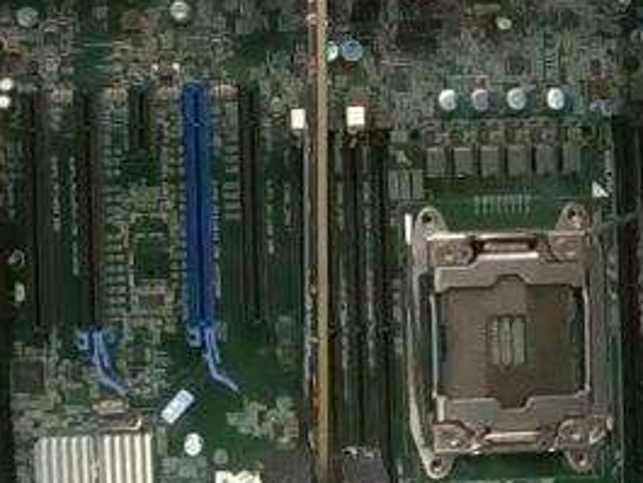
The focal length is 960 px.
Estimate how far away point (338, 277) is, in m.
0.363
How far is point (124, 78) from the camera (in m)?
0.365
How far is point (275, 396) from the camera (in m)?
0.363
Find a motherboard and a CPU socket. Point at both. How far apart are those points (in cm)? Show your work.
Motherboard: at (520, 231), depth ~ 36.3 cm
CPU socket: at (510, 353), depth ~ 36.3 cm
Difference in the image plane ~ 4.6 cm
Depth difference = 36.3 - 36.3 = 0.0 cm
Total distance = sqrt(difference in the image plane**2 + depth difference**2) = sqrt(4.6**2 + 0.0**2) = 4.6 cm
